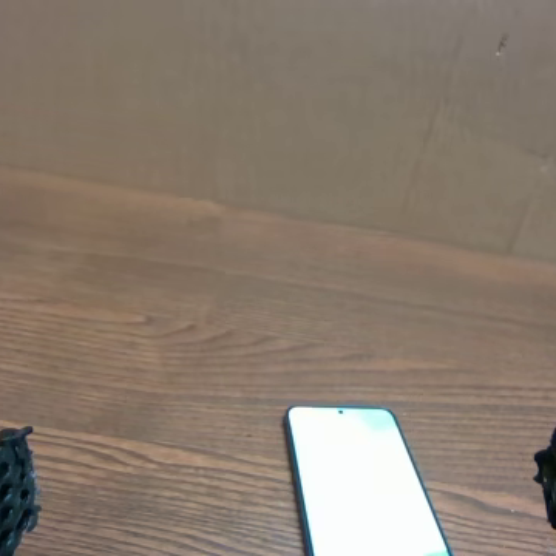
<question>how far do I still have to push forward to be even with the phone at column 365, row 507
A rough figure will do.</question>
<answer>about 5 in</answer>
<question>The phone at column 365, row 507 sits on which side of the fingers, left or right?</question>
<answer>right</answer>
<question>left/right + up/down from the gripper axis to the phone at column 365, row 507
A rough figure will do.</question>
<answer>2 in to the right, 6 in down</answer>
